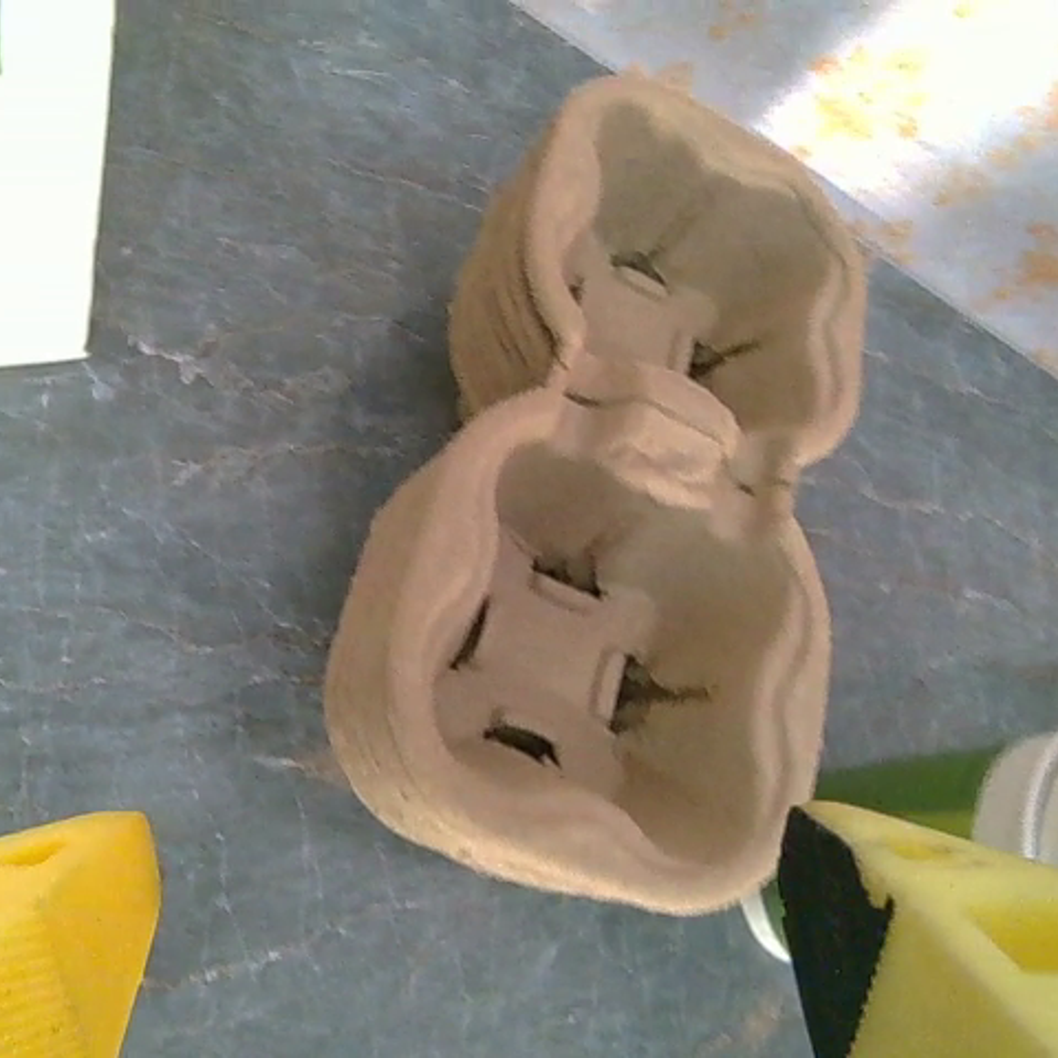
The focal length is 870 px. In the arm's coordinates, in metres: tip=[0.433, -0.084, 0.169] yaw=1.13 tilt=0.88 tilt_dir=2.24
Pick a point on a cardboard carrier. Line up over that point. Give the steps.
Cardboard carrier: pixel (585, 662)
Going straight down, the gripper lands at: (189, 828)
Gap right in the picture ~ 0.089 m
Gap up in the picture ~ 0.042 m
Picture right, in the arm's axes = (cos(yaw), sin(yaw)) = (cos(1.13), sin(1.13)) = (0.427, 0.904)
Picture up, in the arm's axes = (-sin(yaw), cos(yaw)) = (-0.904, 0.427)
Move = gap right * picture right + gap up * picture up = 0.089 * (0.427, 0.904) + 0.042 * (-0.904, 0.427) = (0.000, 0.098) m
Target = tip + move = (0.433, -0.084) + (0.000, 0.098) = (0.433, 0.014) m
Distance to move = sqrt(0.000**2 + 0.098**2) = 0.098 m
Lined up before moving (within 0.02 m)? 0.098 >= 0.02, so no
